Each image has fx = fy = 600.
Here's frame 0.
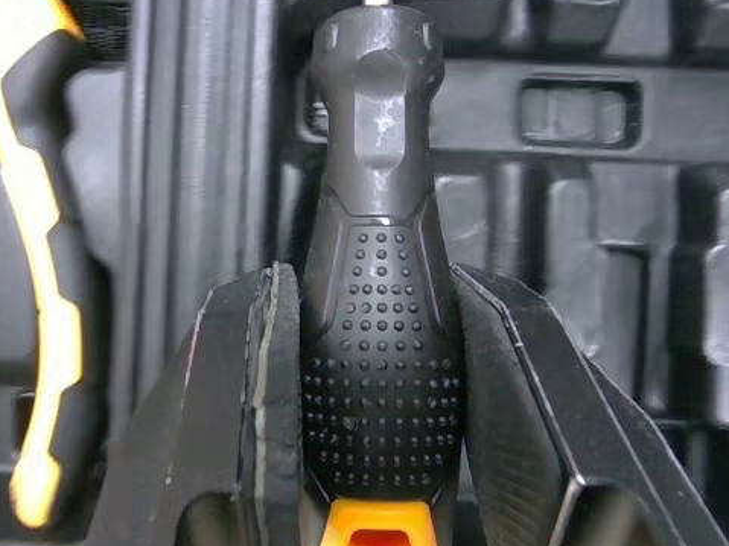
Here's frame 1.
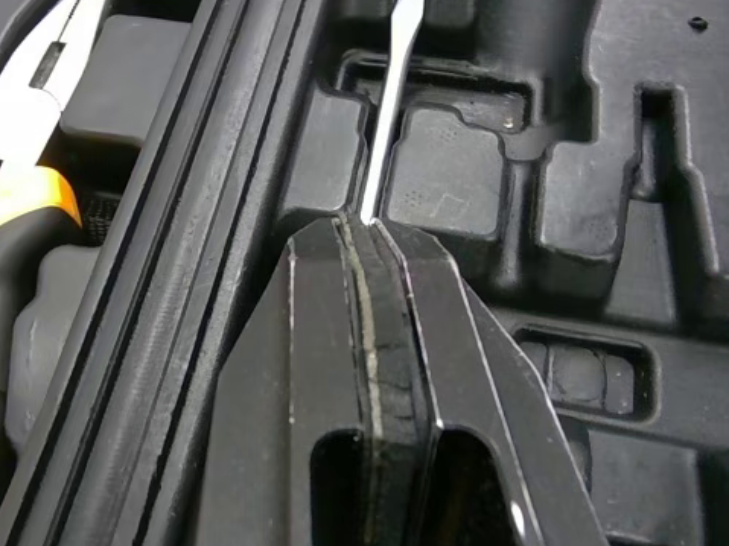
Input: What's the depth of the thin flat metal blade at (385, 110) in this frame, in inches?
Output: 4.6 inches
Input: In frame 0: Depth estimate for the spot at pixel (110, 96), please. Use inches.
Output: 4.1 inches
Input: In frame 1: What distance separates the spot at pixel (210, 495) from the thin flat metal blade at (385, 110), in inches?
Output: 3.3 inches
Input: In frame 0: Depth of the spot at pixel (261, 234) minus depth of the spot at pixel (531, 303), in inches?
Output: 1.1 inches
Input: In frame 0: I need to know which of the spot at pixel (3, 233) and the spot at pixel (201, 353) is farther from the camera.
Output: the spot at pixel (3, 233)
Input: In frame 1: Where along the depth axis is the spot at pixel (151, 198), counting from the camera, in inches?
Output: 3.9 inches
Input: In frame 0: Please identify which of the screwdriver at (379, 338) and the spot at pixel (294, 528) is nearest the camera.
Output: the spot at pixel (294, 528)
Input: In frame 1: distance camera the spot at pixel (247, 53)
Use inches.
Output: 4.3 inches
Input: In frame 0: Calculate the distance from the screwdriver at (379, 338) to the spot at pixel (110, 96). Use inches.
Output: 2.7 inches
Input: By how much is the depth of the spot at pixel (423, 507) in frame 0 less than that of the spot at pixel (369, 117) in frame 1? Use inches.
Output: 1.3 inches
